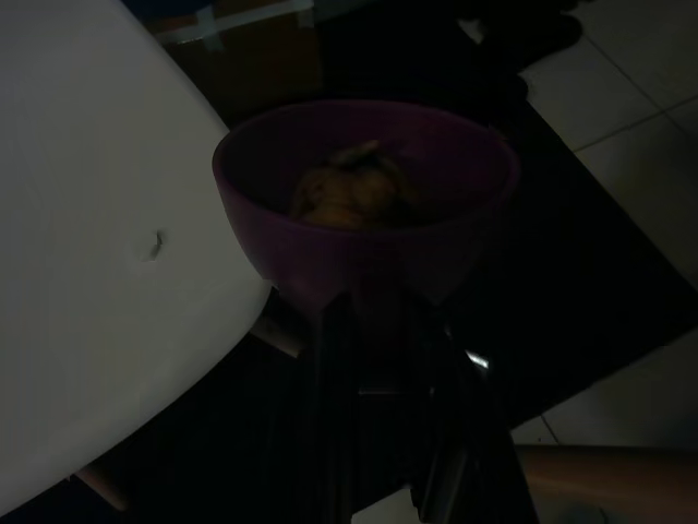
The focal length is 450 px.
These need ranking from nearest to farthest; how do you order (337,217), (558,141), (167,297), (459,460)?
(459,460) → (337,217) → (167,297) → (558,141)

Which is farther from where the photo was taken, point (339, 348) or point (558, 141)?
point (558, 141)

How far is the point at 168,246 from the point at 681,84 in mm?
1101

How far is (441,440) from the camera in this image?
0.07 meters

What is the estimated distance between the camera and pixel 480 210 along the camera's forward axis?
4.23 inches

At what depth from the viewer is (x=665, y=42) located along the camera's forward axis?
968 millimetres

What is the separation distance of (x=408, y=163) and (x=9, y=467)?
0.28m

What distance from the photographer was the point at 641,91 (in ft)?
3.07

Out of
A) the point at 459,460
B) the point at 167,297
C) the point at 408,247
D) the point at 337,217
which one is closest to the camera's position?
the point at 459,460

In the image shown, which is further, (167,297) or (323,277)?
(167,297)

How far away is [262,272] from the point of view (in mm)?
131

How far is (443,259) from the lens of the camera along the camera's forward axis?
111 mm

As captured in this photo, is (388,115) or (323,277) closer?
(323,277)

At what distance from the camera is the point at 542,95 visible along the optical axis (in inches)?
36.97

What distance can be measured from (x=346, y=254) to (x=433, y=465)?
0.05 meters

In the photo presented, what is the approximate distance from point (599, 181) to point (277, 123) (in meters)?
0.87

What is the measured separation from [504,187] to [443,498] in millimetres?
85

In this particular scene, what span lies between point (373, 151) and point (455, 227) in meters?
0.08

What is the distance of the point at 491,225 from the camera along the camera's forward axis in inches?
4.54

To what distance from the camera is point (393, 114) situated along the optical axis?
0.18 meters

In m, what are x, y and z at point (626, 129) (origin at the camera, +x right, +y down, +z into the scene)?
(0.569, -0.271, 0.909)

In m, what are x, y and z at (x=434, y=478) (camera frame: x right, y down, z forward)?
(0.014, 0.037, 0.074)

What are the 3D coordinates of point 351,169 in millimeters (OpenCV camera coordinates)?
(0, -34, 169)
